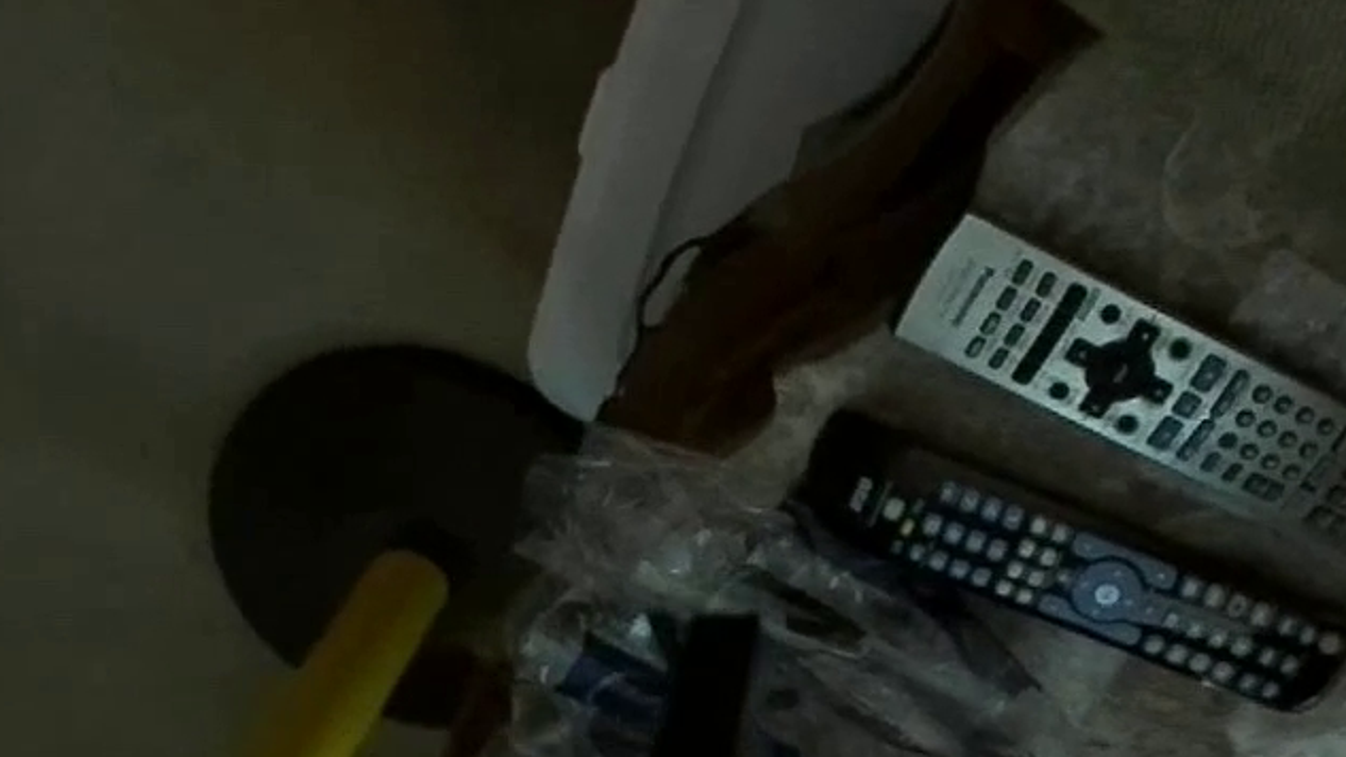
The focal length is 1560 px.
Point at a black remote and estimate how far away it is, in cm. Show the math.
Location: (979, 532)
Edges: (811, 461), (1332, 675)
Apparent size = sqrt((1332 - 811)**2 + (675 - 461)**2) = 563 px
True size ~ 21.1 cm
Depth = focal length * true size / apparent size = 1560 * 21.1 / 563 = 58.5 cm
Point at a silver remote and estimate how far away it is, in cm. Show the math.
Location: (1017, 313)
Edges: (1131, 450), (1193, 329)
Apparent size = sqrt((1193 - 1131)**2 + (450 - 329)**2) = 136 px
True size ~ 4.7 cm
Depth = focal length * true size / apparent size = 1560 * 4.7 / 136 = 53.9 cm
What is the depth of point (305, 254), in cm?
115.8
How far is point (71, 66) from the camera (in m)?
1.092
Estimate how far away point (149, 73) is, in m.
1.093
